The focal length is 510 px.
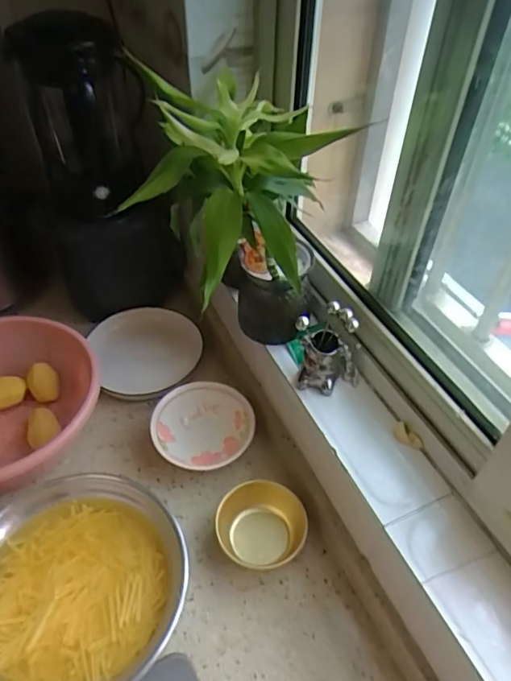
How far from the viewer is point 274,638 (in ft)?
1.97

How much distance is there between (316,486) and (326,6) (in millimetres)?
616

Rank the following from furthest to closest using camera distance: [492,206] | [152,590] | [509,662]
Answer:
1. [492,206]
2. [152,590]
3. [509,662]

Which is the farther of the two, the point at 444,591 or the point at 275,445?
the point at 275,445

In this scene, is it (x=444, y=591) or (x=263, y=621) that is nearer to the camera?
(x=444, y=591)

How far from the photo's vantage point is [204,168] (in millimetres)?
551

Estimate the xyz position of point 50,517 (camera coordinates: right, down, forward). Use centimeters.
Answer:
(-25.7, 22.1, 63.9)

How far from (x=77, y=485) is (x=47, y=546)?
0.249ft

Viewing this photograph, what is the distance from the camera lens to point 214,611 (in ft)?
2.04

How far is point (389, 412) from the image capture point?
0.66m

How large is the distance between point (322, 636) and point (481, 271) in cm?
57.0

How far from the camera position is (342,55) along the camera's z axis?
0.76 m

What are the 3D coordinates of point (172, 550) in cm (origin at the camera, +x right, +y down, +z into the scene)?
(-10.0, 25.2, 61.2)

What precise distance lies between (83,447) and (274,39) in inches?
25.14

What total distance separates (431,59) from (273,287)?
12.04 inches

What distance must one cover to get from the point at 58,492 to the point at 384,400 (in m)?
0.43

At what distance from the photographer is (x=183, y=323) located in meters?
0.91

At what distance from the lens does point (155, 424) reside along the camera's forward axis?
75.5 cm

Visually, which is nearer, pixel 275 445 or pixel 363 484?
pixel 363 484

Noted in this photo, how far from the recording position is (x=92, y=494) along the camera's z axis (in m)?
0.65

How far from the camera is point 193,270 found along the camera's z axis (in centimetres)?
95.5

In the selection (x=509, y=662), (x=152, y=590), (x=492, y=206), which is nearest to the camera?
(x=509, y=662)

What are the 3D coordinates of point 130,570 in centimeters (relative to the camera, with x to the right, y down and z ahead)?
(-14.8, 27.3, 60.6)
